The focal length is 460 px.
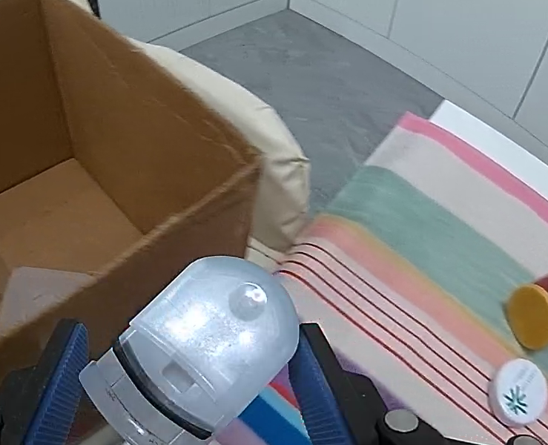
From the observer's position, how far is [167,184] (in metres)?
0.328

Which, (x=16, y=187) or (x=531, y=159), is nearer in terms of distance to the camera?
(x=16, y=187)

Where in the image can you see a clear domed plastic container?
(205,340)

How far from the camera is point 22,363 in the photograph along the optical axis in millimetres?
165

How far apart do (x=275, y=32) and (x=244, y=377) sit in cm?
152.0

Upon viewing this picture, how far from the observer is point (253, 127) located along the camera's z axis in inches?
15.36

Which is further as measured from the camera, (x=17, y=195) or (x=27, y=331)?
(x=17, y=195)

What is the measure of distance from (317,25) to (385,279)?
1355 mm

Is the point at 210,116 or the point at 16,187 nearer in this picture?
the point at 210,116

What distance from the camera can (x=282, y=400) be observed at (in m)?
0.314

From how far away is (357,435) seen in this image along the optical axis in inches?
3.09

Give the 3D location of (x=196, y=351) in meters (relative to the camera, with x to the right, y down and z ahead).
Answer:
(-0.018, 0.030, 0.104)

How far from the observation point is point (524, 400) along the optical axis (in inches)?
12.29

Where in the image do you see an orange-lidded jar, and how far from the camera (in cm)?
(546, 307), 32.6 cm

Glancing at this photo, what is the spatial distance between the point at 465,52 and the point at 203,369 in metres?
1.331

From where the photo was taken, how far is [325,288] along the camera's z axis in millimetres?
374

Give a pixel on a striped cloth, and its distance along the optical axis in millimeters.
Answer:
(479, 266), 405 millimeters

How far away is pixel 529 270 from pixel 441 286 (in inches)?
4.46

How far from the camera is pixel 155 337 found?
0.104 metres

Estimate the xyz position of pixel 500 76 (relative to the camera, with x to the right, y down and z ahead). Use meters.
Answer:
(0.660, -0.396, 1.137)

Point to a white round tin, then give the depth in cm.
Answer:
[520, 392], 31.6 cm
